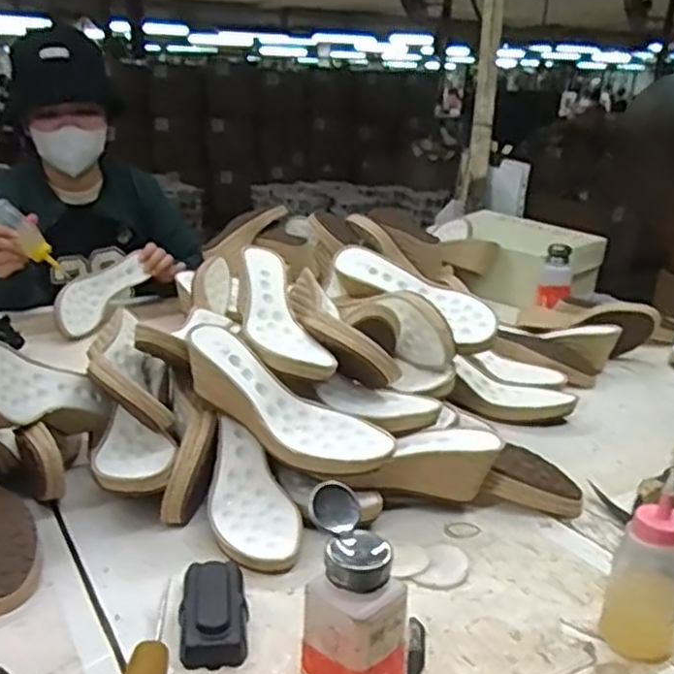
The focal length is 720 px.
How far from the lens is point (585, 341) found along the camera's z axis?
44.77 inches

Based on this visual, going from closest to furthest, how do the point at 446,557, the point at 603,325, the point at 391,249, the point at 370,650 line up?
the point at 370,650 < the point at 446,557 < the point at 603,325 < the point at 391,249

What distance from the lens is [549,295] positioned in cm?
136.2

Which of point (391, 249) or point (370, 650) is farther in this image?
point (391, 249)

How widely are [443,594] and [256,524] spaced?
18.3cm

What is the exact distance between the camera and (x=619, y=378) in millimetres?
1111

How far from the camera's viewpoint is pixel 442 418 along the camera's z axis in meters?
0.796

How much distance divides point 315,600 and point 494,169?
4.842 ft

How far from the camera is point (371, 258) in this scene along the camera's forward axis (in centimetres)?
94.8

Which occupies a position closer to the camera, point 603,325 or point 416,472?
point 416,472

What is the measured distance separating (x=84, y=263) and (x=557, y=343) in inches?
37.23

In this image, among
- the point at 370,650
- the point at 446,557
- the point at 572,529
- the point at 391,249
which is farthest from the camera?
the point at 391,249

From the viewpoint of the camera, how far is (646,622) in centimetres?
53.4

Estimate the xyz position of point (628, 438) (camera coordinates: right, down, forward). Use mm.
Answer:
(361, 128, 921)

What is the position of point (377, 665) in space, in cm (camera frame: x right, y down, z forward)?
(2.6, 20.4, 43.6)

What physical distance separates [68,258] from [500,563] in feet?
3.819

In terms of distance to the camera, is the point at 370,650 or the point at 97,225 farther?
the point at 97,225

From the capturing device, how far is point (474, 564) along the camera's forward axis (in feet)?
2.090

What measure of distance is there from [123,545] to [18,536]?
9.5cm

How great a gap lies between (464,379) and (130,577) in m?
0.544

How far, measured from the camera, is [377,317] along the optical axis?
0.846 m

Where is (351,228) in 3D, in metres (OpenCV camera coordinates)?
(0.025, -0.200, 1.388)

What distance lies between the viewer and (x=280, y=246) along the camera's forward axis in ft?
4.457
